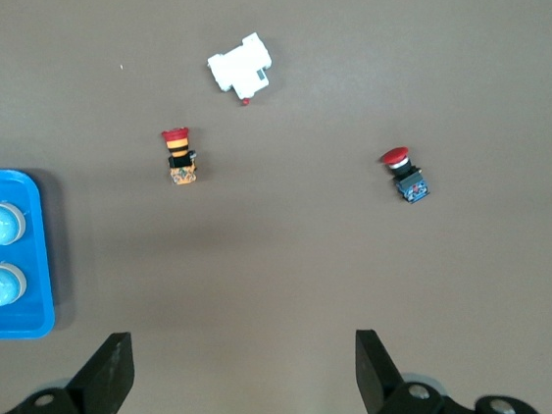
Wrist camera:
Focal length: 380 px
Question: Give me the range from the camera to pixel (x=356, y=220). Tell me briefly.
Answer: Looks like 58cm.

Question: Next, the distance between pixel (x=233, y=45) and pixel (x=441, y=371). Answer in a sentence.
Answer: I'd say 62cm.

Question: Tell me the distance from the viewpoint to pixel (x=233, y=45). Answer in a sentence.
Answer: I'd say 52cm.

